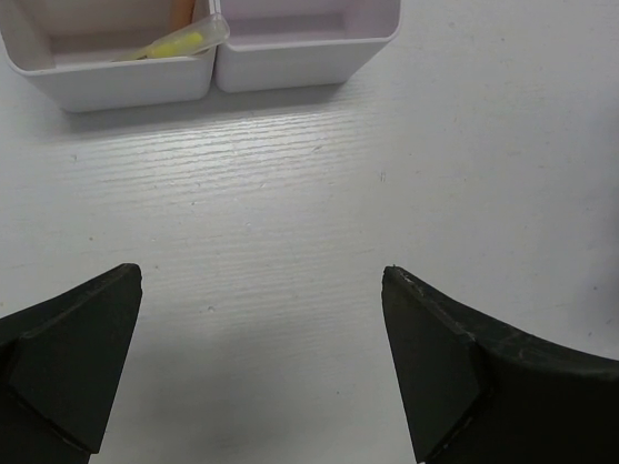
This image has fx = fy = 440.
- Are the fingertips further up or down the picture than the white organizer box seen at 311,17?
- The fingertips are further down in the picture.
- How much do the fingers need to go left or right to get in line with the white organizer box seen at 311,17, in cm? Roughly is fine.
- Probably 3 cm to the right.
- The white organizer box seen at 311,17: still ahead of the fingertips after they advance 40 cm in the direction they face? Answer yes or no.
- no
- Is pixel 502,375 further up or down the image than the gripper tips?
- In the image, pixel 502,375 appears further down.
